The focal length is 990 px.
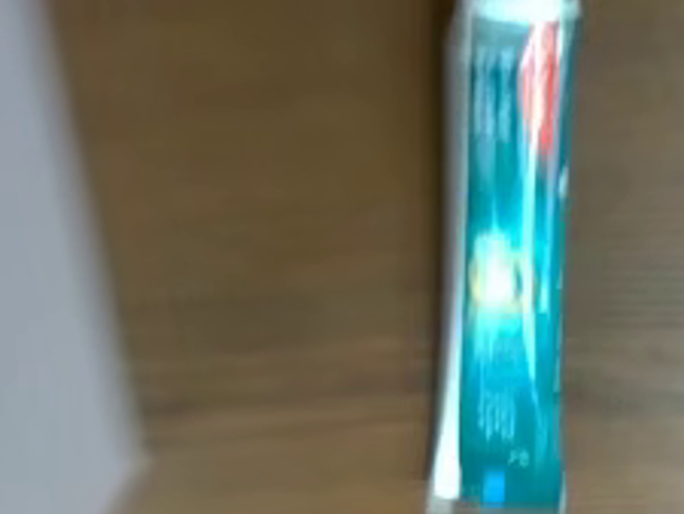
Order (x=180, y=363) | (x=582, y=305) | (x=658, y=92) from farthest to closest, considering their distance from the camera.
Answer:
(x=180, y=363) → (x=582, y=305) → (x=658, y=92)

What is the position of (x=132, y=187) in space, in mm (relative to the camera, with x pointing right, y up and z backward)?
(-51, 16, -246)

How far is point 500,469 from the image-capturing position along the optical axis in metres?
0.248

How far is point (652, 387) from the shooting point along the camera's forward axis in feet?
0.792

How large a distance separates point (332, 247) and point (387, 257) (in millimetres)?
14

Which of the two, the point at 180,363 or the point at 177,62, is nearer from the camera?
the point at 177,62

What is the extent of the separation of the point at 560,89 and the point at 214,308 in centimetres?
10.3

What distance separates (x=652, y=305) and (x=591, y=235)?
2.3cm

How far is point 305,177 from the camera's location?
237 mm

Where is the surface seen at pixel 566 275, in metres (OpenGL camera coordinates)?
(0.054, -0.005, -0.234)

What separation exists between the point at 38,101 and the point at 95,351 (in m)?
0.066

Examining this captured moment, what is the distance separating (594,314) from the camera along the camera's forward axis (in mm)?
237

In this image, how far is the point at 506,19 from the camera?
7.93 inches

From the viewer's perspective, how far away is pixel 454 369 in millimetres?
243

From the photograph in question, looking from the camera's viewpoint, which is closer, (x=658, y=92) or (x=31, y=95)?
(x=658, y=92)

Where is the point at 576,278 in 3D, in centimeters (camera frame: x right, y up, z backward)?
(5.6, -0.5, -23.4)

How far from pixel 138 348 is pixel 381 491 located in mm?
76

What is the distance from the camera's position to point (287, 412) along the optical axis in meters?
0.263

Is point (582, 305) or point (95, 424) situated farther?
point (95, 424)

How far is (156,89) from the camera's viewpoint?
23.6 cm

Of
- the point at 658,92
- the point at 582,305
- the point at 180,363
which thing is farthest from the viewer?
the point at 180,363

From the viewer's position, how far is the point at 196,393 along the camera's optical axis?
26.6cm

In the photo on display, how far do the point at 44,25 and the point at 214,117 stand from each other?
4.3cm
